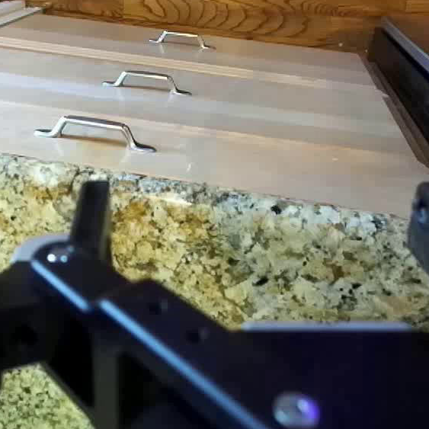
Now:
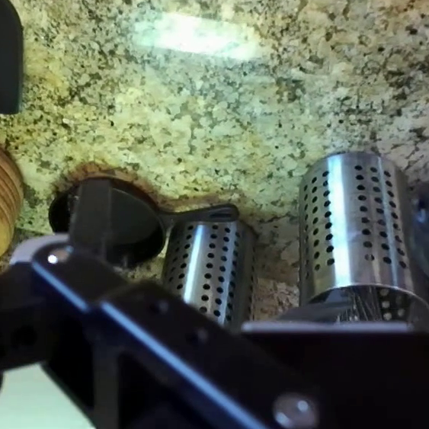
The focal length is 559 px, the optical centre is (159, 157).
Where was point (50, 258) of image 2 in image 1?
on the gripper
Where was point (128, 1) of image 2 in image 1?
[27, 389]
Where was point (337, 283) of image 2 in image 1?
out of view
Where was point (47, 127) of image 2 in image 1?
out of view
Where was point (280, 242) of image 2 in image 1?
out of view
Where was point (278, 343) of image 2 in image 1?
on the gripper
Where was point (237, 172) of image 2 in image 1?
out of view
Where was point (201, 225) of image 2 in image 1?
out of view
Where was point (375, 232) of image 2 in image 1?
out of view
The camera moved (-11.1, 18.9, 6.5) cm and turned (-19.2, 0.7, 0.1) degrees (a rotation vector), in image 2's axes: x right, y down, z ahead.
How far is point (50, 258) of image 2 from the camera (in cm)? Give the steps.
Same point in image 1: it moves with the camera, so can't triangulate
Depth by eye ≈ 11.3 cm
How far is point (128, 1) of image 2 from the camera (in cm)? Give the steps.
Same point in image 1: (27, 389)
Lens distortion: small
Without the rotation = (27, 389) rotated by (19.2, -0.7, -0.1) degrees = (30, 190)
Parallax in y = 190 − 1 = 189 px
Pixels from centre = 190 − 157 = 33 px
Depth = (focal length × move down − pixels from centre × move ahead) ÷ parallax = (559 × 18.9 − 33 × 6.5) ÷ 189 = (10565.1 − 214.5) ÷ 189 = 10350.6 ÷ 189 = 54.8 cm
